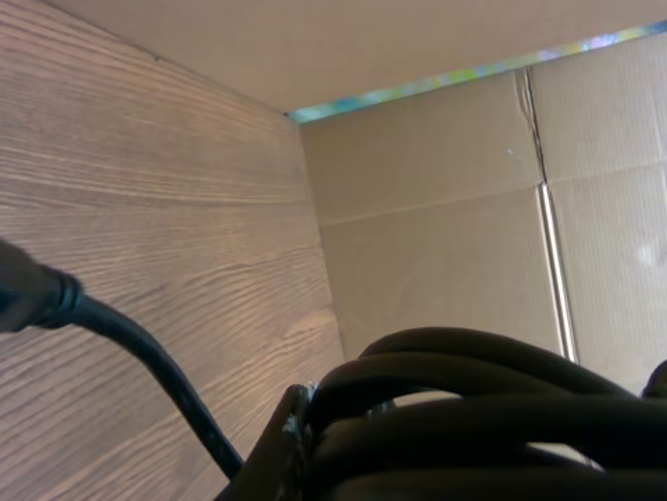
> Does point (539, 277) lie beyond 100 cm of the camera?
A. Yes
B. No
B
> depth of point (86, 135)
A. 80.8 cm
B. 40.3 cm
B
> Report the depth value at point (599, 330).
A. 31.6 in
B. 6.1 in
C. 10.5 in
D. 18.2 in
A
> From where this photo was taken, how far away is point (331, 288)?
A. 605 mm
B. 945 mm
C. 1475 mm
B
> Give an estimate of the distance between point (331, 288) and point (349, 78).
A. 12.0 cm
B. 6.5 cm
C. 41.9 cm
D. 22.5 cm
C
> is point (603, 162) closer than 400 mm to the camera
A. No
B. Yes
A
